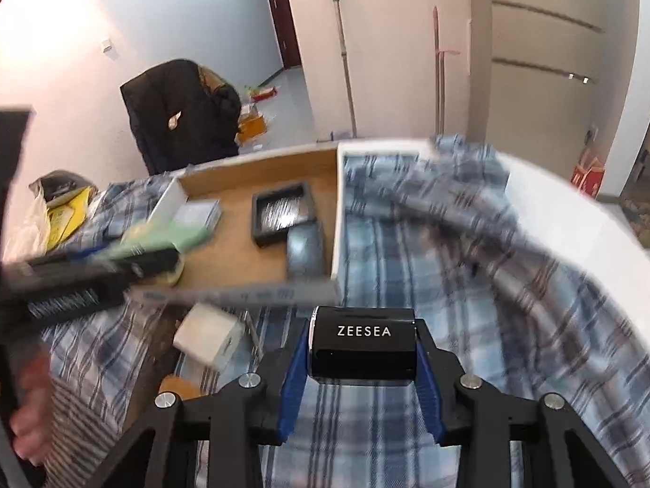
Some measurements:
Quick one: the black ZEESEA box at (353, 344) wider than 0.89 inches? yes
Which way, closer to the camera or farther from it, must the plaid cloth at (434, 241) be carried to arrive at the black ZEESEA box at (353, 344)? closer
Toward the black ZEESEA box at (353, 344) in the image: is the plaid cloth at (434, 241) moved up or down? down
